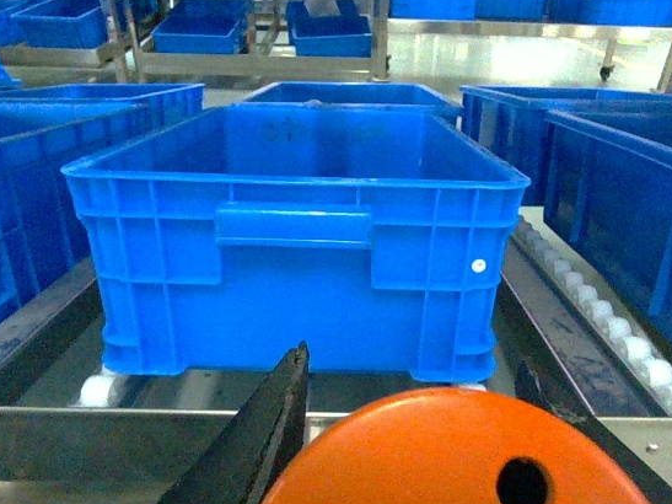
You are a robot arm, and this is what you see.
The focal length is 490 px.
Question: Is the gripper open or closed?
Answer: It appears to be open.

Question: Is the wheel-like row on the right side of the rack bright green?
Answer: No, it is white.

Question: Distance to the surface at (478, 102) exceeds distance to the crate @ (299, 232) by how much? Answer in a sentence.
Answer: Depth difference is 27.4 in.

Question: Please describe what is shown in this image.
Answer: Several blue plastic crates rest on a metal rack fitted with pale rollers, with part of an orange and black gripper visible in the foreground.

